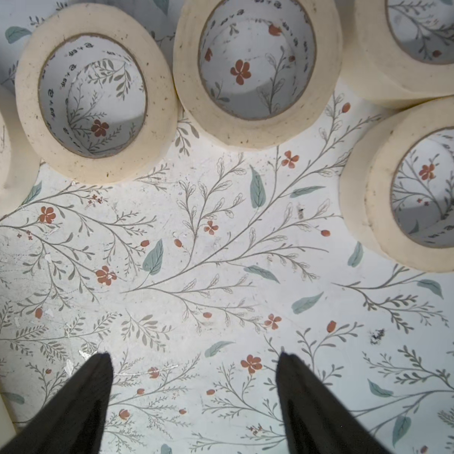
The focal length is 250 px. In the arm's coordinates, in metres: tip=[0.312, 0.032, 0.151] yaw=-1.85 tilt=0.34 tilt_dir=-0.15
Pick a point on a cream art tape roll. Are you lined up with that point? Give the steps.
Cream art tape roll: at (439, 178)
Going straight down, the gripper lands at: (207, 260)
Error right in the image: about 0.200 m
Error up in the image: about 0.071 m
Image right, in the arm's axes = (cos(yaw), sin(yaw)) = (cos(-1.85), sin(-1.85)) = (-0.276, -0.961)
Image up, in the arm's axes = (-sin(yaw), cos(yaw)) = (0.961, -0.276)
Move = error right * image right + error up * image up = 0.200 * (-0.276, -0.961) + 0.071 * (0.961, -0.276) = (0.013, -0.212) m
Target = tip + move = (0.312, 0.032) + (0.013, -0.212) = (0.325, -0.180) m
Distance to move = sqrt(0.013^2 + (-0.212)^2) = 0.212 m
Lined up (within 0.02 m)? 0.212 >= 0.02, so no
